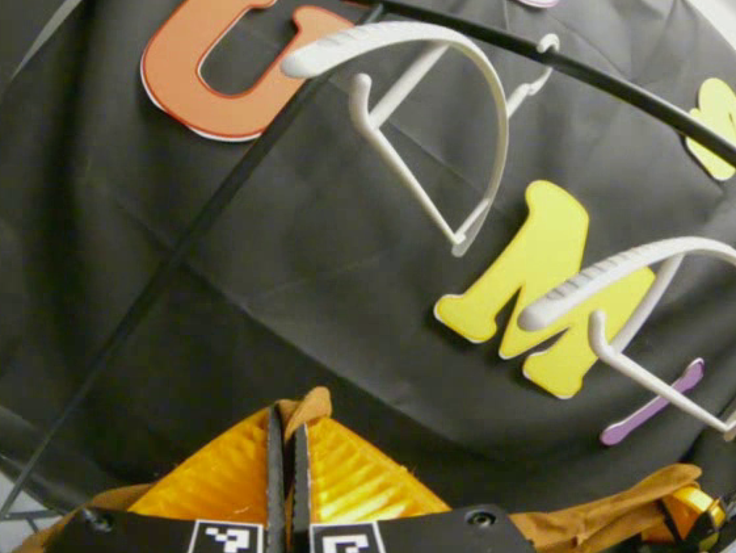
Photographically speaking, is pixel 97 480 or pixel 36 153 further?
pixel 97 480

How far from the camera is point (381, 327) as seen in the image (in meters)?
0.599

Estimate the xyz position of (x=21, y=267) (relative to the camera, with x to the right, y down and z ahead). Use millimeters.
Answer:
(-591, 3, 545)

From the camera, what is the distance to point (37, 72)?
17.46 inches

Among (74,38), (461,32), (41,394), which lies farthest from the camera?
(41,394)

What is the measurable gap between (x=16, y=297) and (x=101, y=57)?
505 millimetres

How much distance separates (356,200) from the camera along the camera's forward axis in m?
0.550

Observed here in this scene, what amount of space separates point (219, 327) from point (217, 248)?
0.135 meters

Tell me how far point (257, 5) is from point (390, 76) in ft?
0.775

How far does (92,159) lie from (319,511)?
0.636 meters

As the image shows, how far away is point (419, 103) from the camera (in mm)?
523

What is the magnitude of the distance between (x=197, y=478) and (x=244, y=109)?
1.767ft

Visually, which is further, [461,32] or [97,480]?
[97,480]

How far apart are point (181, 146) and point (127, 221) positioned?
15.4cm

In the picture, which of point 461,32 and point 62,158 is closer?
point 461,32

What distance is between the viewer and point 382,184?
1.800ft

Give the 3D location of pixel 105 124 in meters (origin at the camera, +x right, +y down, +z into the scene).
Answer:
(-0.382, -0.250, 0.491)

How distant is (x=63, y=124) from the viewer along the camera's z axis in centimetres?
48.2

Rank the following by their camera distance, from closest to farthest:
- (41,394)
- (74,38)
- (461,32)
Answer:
1. (461,32)
2. (74,38)
3. (41,394)

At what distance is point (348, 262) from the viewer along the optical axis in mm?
571

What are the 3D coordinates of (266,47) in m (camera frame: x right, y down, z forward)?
(-0.134, -0.369, 0.503)

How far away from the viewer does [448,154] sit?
0.544 meters

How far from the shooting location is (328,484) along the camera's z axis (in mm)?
94
